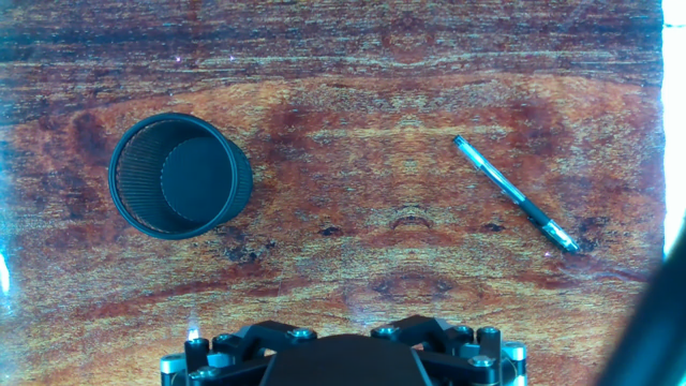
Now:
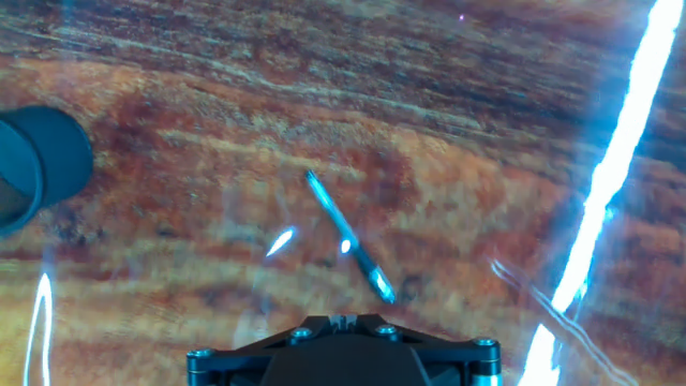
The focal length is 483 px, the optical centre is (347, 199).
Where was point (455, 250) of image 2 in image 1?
[622, 184]
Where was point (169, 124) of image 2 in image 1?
[317, 125]
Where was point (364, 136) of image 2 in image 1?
[503, 91]
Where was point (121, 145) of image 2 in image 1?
[276, 155]
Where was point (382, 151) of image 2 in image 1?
[523, 102]
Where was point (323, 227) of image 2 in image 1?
[482, 191]
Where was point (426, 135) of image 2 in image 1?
[563, 76]
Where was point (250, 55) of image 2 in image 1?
[379, 43]
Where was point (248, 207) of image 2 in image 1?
[403, 189]
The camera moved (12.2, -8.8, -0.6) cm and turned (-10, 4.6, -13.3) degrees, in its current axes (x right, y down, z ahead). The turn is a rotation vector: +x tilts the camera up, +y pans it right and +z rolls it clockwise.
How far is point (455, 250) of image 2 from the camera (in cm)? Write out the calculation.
In image 1: (622, 184)
Lens distortion: small
Without the rotation = (622, 184) rotated by (10, -4.6, 13.3) degrees = (581, 159)
Parallax in x = 581 − 455 = 126 px
Pixels from centre = 581 − 347 = 234 px
Depth = (focal length × move right − pixels from centre × move ahead) / parallax = (483 × 12.2 − 234 × (-0.6)) / 126 = (5892.6 − (-140.4)) / 126 = 6033 / 126 = 47.9 cm
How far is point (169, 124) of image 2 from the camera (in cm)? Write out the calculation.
In image 1: (317, 125)
Lens distortion: small
Without the rotation = (317, 125) rotated by (10, -4.6, 13.3) degrees = (305, 25)
Parallax in x = 305 − 169 = 136 px
Pixels from centre = 305 − 347 = -42 px
Depth = (focal length × move right − pixels from centre × move ahead) / parallax = (483 × 12.2 − (-42) × (-0.6)) / 136 = (5892.6 − 25.2) / 136 = 5867.4 / 136 = 43.1 cm
